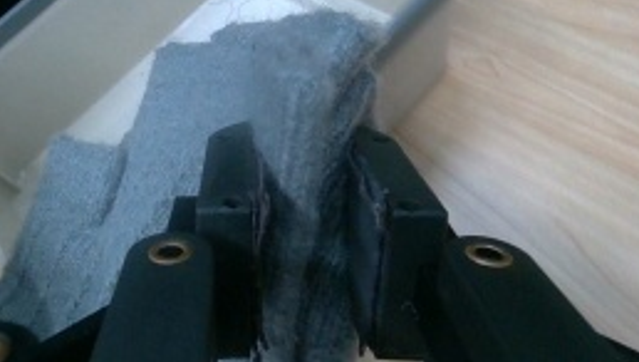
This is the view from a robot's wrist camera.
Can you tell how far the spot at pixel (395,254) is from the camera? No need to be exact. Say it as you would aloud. Eight centimetres.
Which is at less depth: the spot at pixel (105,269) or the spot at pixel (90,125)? The spot at pixel (105,269).
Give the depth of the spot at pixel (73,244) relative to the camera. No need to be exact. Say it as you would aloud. Fifteen centimetres.
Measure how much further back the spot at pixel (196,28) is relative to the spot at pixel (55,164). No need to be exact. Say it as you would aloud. Twenty centimetres.
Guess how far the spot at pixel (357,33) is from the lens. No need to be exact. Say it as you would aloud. Twelve centimetres.
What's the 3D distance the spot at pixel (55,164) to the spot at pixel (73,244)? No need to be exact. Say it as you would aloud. Three centimetres.
